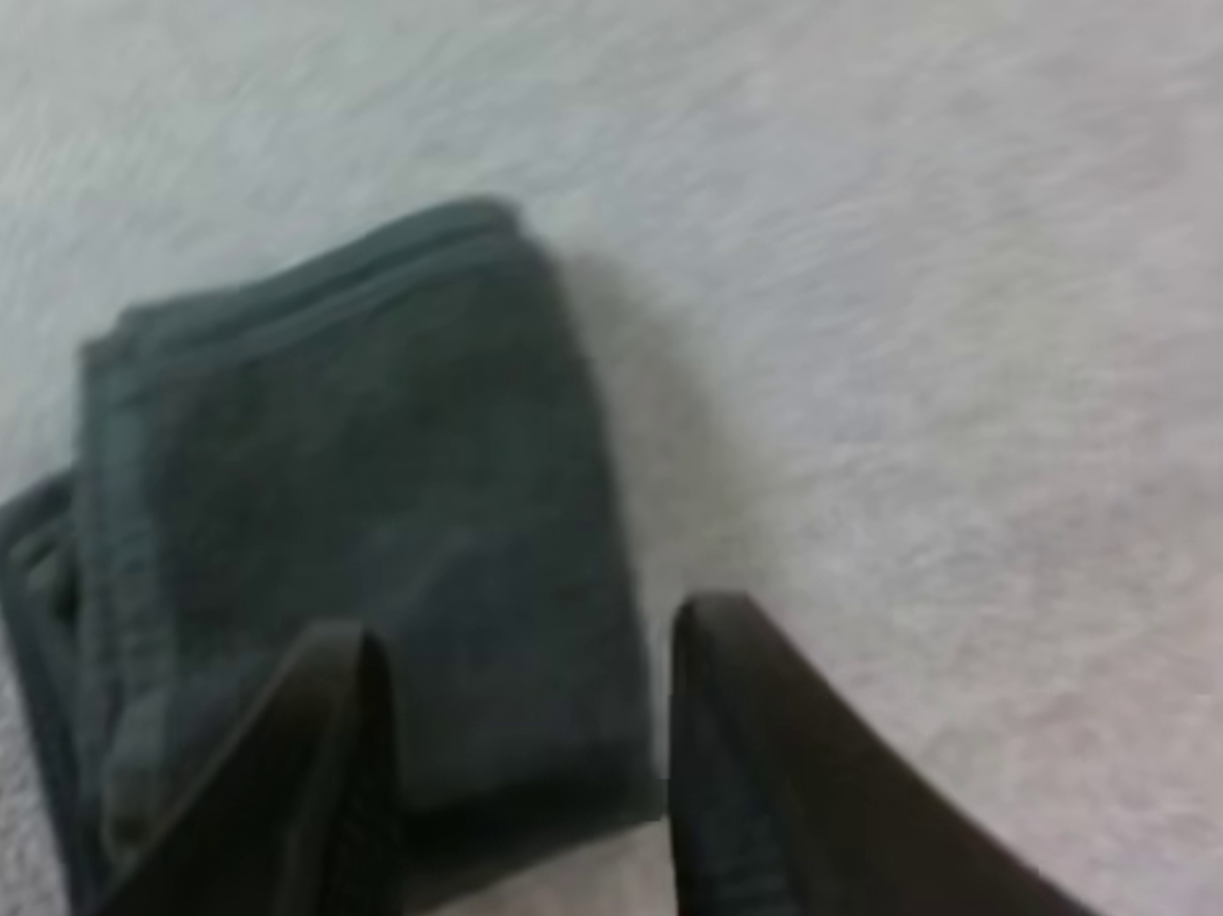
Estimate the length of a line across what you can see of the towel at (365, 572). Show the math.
Real size ≈ 16.4 cm
Edge pixels: (16, 664), (614, 508)
Size in the image = √((614 - 16)² + (664 - 508)²) = 618 px
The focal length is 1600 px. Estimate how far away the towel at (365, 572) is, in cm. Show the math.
Distance from the camera = focal length · real size / size in the image = 1600 · 16.4 / 618 = 42.5 cm
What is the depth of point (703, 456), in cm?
40.0
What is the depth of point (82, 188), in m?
0.46
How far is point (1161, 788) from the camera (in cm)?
36.1
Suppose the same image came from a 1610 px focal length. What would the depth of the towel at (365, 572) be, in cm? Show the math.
Distance from the camera = focal length · real size / size in the image = 1610 · 16.4 / 618 = 42.7 cm
